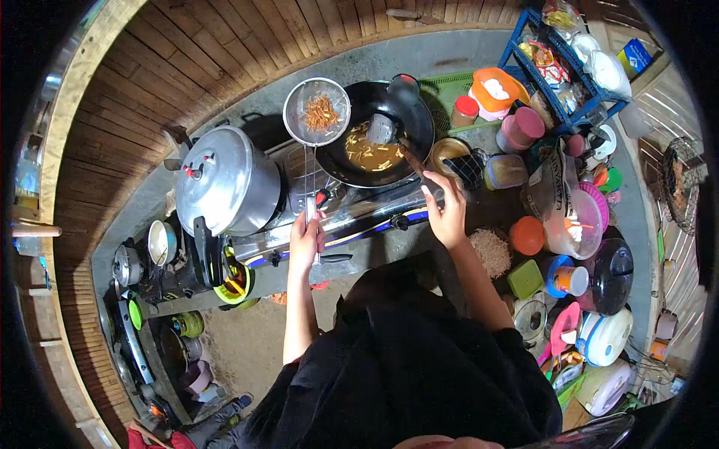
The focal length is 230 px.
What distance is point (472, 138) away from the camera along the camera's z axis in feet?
2.333

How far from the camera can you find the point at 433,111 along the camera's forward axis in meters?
0.732

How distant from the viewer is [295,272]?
38.8cm

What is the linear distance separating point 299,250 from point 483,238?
1.826 ft

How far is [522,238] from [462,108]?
46.8 centimetres

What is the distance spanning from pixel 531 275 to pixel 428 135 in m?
0.534

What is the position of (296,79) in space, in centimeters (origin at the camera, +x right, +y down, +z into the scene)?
(-20.5, -47.7, 57.1)

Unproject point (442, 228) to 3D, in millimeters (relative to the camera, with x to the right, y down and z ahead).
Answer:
(135, -8, 374)

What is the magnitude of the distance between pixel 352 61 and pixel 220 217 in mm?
583

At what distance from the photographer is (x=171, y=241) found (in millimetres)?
705

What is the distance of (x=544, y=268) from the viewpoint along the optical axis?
56.7cm

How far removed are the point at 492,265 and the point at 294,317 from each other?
601mm

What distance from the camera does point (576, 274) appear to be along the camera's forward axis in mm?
431

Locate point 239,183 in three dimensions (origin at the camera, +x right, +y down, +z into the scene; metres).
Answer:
(-0.281, -0.113, 0.462)

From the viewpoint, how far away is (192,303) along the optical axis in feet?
2.785

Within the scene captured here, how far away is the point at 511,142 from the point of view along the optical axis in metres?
0.619

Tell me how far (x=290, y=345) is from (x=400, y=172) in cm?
52.1

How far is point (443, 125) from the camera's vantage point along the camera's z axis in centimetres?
73.2
